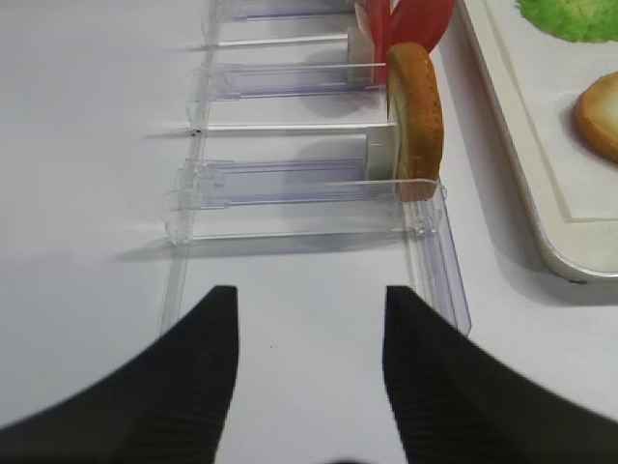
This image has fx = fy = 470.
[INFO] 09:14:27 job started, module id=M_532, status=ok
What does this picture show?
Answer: A dark two-fingered gripper is over a pale surface, facing a clear plastic rack that holds a brown bun-like piece and something red, with a white tray to the right.
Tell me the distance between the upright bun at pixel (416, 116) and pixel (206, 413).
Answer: 208 millimeters.
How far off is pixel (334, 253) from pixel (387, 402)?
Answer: 98 millimeters.
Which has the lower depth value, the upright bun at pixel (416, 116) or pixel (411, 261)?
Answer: The upright bun at pixel (416, 116).
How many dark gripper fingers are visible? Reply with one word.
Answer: Two
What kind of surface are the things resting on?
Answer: A smooth, whitish tabletop.
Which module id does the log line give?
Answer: M_532
